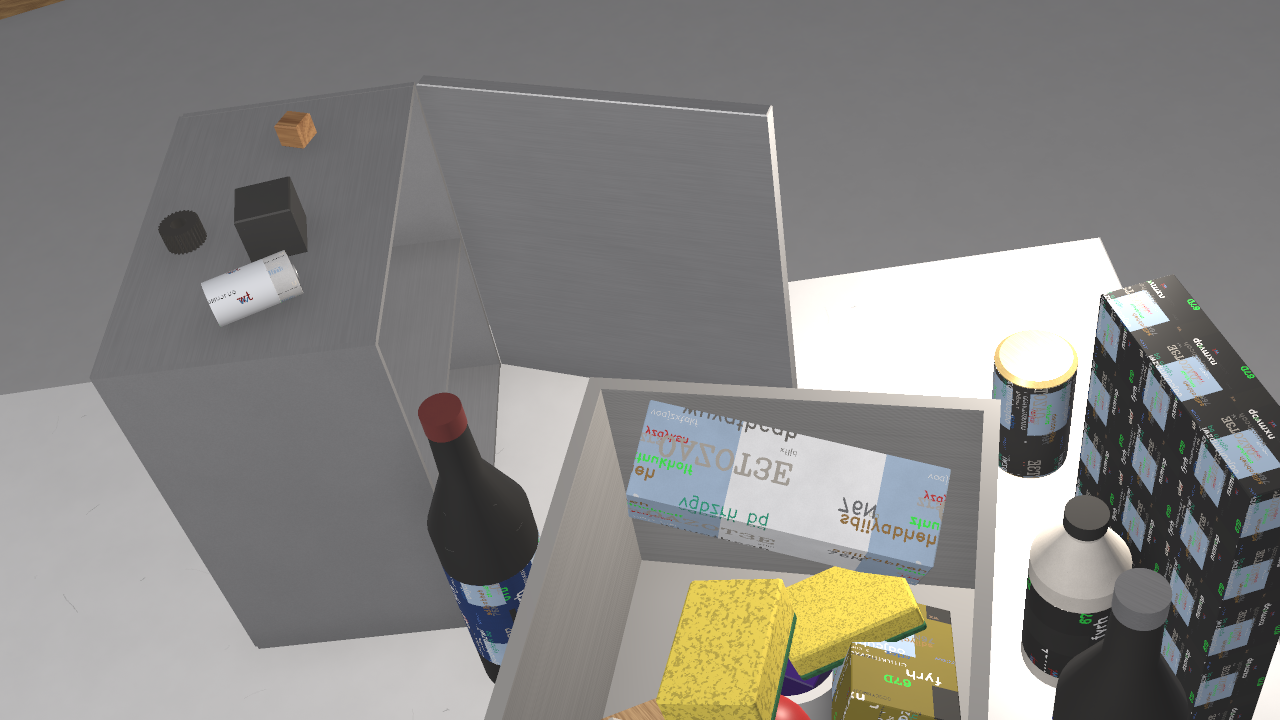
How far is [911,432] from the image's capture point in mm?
1005

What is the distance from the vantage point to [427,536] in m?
1.085

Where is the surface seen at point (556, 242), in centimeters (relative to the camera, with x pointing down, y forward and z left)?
(-10.4, 122.9, 7.4)

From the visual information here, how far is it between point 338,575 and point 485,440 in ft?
0.780

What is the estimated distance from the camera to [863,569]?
986 millimetres

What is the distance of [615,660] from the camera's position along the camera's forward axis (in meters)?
1.123

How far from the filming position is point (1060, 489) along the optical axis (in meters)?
1.186

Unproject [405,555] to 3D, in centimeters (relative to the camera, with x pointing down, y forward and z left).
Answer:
(15.4, 110.1, 18.5)

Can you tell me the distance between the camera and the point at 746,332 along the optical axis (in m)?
1.231

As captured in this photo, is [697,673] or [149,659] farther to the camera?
[149,659]

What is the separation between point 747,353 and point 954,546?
0.266 metres

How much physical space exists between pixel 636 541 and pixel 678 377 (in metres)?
0.196

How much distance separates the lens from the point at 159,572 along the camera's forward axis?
1264mm

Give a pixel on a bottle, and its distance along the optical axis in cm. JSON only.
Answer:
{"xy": [1070, 586], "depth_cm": 97.0}

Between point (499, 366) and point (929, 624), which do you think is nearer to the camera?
point (929, 624)

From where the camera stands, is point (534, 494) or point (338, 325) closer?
point (338, 325)

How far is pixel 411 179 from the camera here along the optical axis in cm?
121.4

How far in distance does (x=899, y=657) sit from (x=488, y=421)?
509mm
